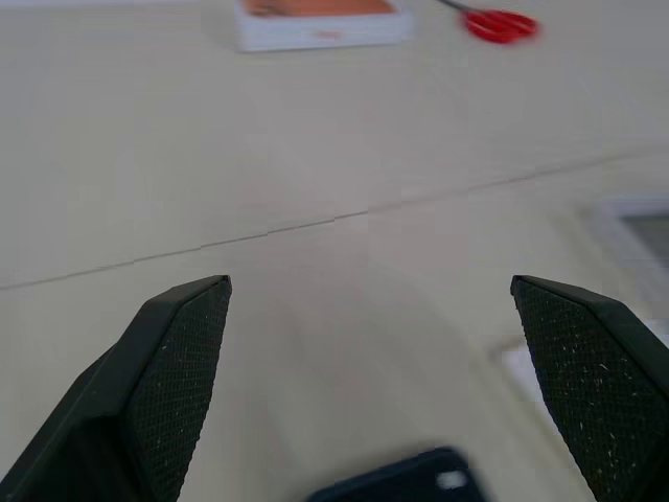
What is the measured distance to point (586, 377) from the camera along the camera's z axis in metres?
0.072

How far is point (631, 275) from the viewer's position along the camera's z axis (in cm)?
23.5

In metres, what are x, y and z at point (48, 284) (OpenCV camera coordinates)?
(-0.142, 0.016, 0.203)

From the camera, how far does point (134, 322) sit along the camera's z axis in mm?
69

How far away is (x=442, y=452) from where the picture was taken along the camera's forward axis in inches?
6.30

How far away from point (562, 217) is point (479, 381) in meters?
0.143

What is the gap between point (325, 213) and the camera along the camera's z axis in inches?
9.90

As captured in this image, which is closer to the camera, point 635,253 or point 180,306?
point 180,306

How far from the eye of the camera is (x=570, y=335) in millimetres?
78

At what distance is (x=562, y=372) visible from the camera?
0.079m

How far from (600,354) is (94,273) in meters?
0.219

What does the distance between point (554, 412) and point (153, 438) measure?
75 mm

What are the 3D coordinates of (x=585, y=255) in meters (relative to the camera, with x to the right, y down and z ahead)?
(0.150, 0.002, 0.244)

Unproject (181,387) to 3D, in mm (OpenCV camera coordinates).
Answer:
(-27, 23, 71)

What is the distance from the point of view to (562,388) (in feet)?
0.260

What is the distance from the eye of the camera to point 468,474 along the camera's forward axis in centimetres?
15.6

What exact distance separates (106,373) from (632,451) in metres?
0.079

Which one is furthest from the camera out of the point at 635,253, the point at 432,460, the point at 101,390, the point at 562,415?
the point at 635,253

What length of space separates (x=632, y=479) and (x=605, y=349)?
1.9 centimetres

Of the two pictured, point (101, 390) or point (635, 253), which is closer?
point (101, 390)

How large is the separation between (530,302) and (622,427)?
3.5cm

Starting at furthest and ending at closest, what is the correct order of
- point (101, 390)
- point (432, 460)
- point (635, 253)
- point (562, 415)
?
point (635, 253)
point (432, 460)
point (562, 415)
point (101, 390)

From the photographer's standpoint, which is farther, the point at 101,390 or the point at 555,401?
the point at 555,401
